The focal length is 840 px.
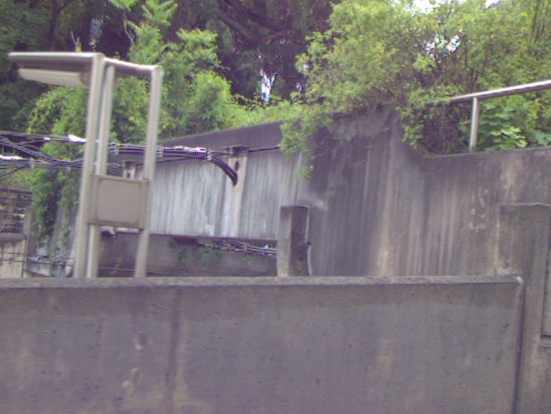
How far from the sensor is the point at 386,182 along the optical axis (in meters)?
7.19

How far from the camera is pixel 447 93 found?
22.6 feet

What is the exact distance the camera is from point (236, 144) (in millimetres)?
9422

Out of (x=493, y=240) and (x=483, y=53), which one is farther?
(x=483, y=53)

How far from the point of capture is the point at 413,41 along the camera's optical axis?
7.59 metres

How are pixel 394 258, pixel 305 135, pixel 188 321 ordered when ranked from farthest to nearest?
pixel 305 135 → pixel 394 258 → pixel 188 321

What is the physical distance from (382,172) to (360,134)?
0.53 meters

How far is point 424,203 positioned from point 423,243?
1.01ft

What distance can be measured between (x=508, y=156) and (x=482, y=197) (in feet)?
1.13

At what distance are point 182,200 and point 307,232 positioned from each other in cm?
271

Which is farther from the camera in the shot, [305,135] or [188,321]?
[305,135]

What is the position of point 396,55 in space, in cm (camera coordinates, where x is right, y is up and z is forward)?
(107, 129, 756)

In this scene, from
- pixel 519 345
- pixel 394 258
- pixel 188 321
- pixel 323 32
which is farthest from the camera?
pixel 323 32

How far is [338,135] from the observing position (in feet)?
25.8

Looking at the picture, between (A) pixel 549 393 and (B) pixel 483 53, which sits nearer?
(A) pixel 549 393

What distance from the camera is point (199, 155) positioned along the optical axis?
9.95 meters

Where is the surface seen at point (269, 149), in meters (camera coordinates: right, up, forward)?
(-0.07, 0.57, 8.80)

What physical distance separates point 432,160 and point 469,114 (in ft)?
1.47

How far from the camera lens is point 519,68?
7.32 metres

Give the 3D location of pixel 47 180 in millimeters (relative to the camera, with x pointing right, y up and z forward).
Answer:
(-3898, 430, 14267)

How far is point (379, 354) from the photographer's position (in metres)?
5.01

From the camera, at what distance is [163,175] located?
10965 millimetres

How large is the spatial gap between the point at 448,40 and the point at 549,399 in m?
3.18
